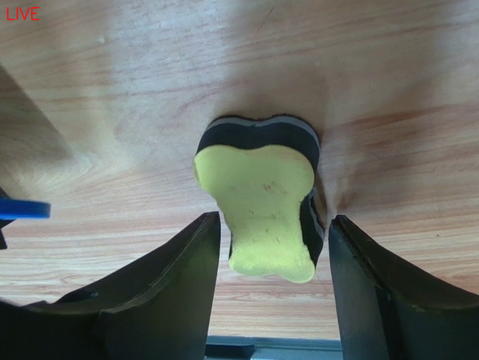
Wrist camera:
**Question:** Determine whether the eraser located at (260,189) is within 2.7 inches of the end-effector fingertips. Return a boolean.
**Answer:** true

